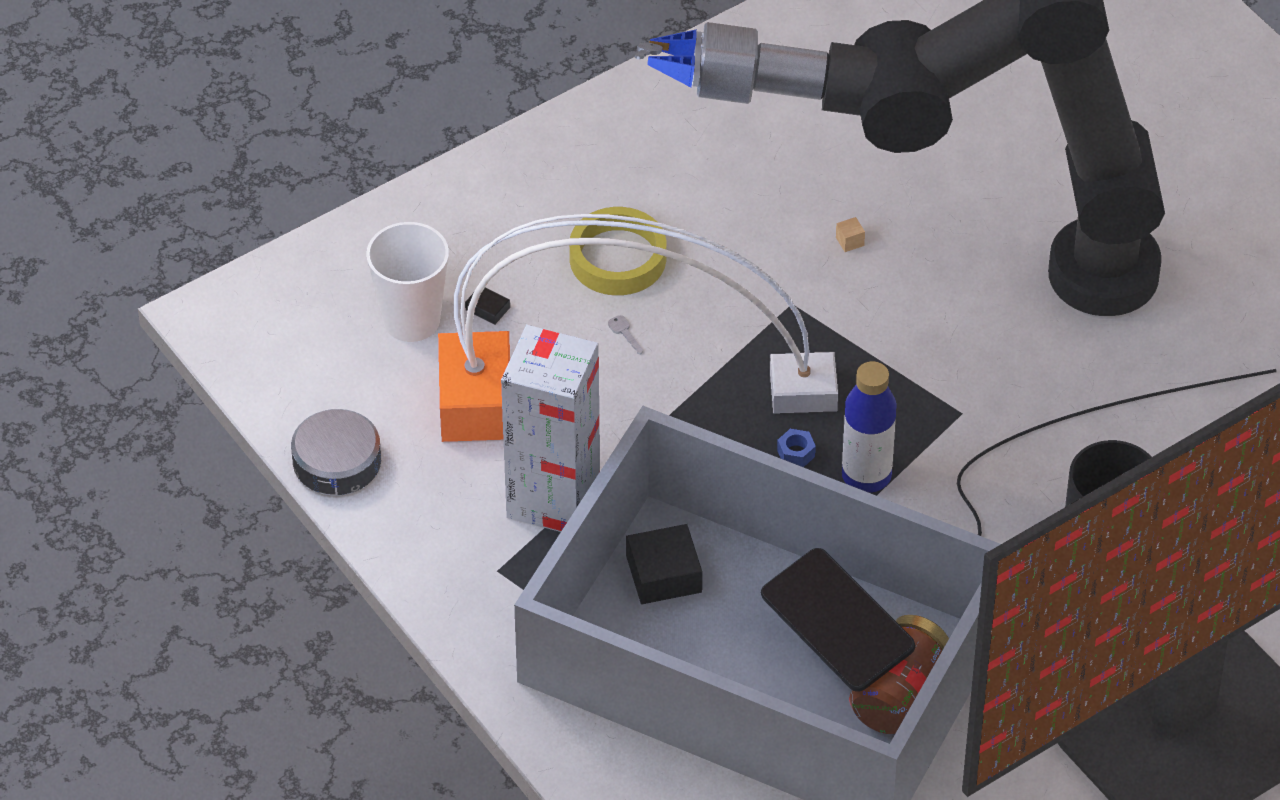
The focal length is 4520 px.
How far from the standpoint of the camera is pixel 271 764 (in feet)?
16.528

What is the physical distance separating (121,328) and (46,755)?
0.625 metres

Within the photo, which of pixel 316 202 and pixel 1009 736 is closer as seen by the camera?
pixel 1009 736

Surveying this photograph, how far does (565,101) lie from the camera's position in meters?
4.645

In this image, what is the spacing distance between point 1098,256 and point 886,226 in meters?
0.232

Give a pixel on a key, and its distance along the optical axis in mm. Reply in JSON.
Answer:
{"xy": [647, 50], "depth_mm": 4187}

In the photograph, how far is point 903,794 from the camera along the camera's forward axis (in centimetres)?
406.0

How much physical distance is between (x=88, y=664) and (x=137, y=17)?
101.8 centimetres

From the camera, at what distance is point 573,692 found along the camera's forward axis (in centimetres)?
414.9

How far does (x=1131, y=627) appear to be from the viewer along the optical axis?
3903mm

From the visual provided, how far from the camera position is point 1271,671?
417.6cm

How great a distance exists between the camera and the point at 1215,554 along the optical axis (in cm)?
390.7

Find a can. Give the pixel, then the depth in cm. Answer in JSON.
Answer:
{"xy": [336, 452], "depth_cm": 430.9}

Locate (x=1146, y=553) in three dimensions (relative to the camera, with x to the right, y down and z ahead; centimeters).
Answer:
(42.9, 13.0, 382.6)

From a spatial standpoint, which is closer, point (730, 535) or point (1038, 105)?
point (730, 535)

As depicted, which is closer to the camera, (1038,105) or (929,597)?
(929,597)

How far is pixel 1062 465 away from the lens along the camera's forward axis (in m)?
4.343

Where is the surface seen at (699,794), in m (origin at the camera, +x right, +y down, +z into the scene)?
(0.054, 0.358, 4.102)

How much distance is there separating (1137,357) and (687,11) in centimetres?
148.4
